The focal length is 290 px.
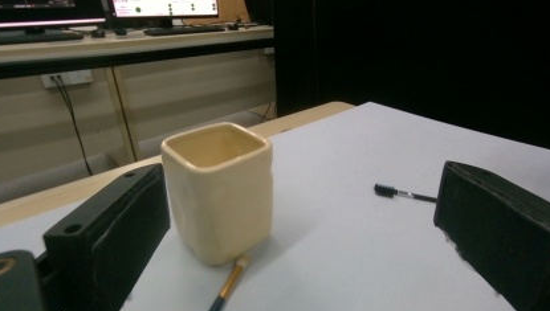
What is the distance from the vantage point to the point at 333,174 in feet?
1.395

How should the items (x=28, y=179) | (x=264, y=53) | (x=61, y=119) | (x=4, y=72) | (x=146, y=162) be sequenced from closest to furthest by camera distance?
(x=146, y=162)
(x=4, y=72)
(x=61, y=119)
(x=28, y=179)
(x=264, y=53)

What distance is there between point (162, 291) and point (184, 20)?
6.077 ft

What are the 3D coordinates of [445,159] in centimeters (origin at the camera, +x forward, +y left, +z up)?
(46.2, -27.5, -0.6)

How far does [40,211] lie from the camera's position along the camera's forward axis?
373mm

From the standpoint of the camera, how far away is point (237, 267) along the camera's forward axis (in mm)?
268

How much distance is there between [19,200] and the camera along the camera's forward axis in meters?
0.398

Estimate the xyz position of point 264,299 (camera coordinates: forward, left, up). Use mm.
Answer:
(245, 9, -123)

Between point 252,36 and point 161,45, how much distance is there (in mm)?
541

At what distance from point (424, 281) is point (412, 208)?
4.33 inches

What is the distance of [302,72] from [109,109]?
97.8cm

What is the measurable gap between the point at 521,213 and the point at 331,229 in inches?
10.45

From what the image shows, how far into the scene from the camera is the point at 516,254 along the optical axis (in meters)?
0.066

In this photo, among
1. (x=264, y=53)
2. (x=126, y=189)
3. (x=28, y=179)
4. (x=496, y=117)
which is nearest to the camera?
(x=126, y=189)

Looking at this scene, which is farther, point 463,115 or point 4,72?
point 463,115

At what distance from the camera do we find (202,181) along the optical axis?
22.1cm

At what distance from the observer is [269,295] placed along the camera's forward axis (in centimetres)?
24.8

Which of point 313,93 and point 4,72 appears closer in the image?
point 4,72

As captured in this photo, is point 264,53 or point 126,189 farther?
point 264,53

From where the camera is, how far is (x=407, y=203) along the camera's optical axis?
36.3 cm

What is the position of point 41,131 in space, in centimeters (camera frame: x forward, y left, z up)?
(117.1, 96.3, 9.9)

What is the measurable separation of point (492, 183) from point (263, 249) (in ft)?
0.809

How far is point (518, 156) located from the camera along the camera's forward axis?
1.536ft
